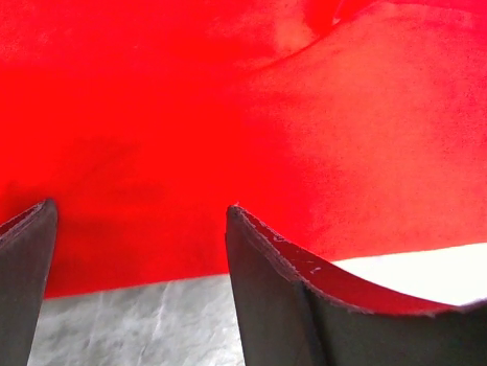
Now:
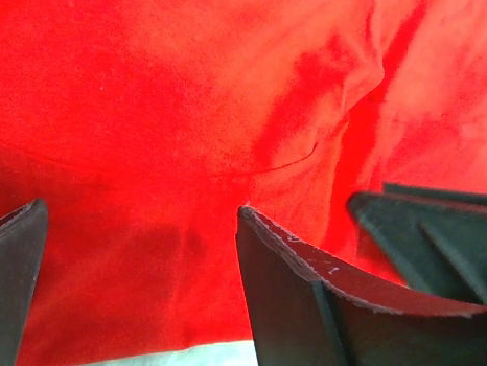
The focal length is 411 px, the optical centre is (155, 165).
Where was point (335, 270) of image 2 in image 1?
on the gripper
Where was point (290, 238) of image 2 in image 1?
on the gripper
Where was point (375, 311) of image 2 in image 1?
on the gripper
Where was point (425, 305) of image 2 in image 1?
on the gripper
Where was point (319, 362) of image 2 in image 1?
on the gripper
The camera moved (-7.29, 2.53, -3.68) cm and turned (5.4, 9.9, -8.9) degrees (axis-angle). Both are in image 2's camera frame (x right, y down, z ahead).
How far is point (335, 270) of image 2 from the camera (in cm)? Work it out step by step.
Match in image 1: it moves with the camera, so can't triangulate
Depth ~ 8.8 cm
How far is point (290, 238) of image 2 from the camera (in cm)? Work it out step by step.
Match in image 1: it moves with the camera, so can't triangulate
Depth ~ 10.8 cm
